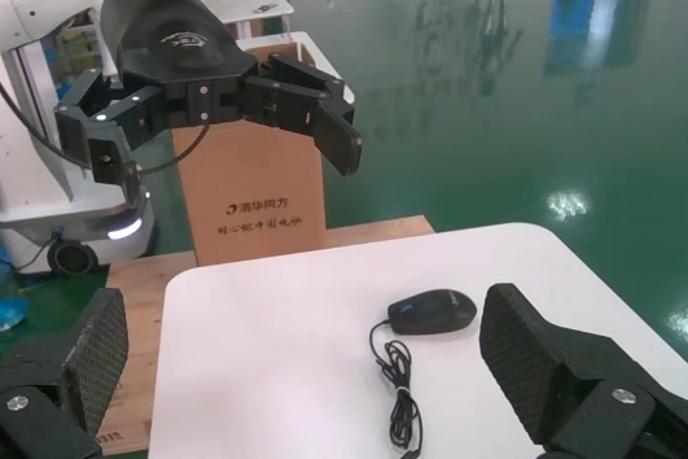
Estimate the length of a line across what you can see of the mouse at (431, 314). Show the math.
Physical size ≈ 5.2 cm
Endpoints: (429, 291), (433, 334)
Size in the image = √((433 - 429)² + (334 - 291)²) = 43 px
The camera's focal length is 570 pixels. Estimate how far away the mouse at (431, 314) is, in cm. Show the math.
Depth = focal length × physical size / size in the image = 570 × 5.2 / 43 = 68.9 cm
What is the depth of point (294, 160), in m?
1.457
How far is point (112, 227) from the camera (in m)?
2.113
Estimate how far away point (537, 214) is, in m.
2.109
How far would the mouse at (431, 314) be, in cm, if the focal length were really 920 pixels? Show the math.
Depth = focal length × physical size / size in the image = 920 × 5.2 / 43 = 111.3 cm
